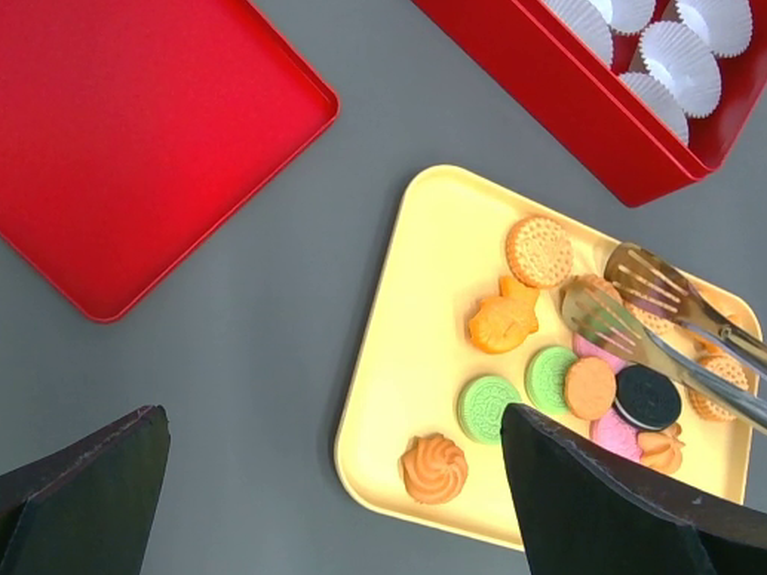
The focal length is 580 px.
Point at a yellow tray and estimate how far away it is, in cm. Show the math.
Position in the image: (445, 261)
Edge pixels: (416, 522), (517, 195)
Apparent size = sqrt((517 - 416)^2 + (522 - 195)^2) = 342 px
True size ≈ 22.1 cm
Distance from the camera = focal length * true size / apparent size = 580 * 22.1 / 342 = 37.5 cm
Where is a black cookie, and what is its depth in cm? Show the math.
Position in the image: (646, 396)
Edge pixels: (617, 385), (678, 415)
Apparent size = sqrt((678 - 617)^2 + (415 - 385)^2) = 68 px
True size ≈ 4.5 cm
Distance from the camera = focal length * true size / apparent size = 580 * 4.5 / 68 = 38.4 cm
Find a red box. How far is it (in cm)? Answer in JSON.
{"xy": [505, 25], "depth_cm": 35.8}
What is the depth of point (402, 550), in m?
0.344
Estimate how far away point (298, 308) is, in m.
0.341
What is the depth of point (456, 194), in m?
0.380
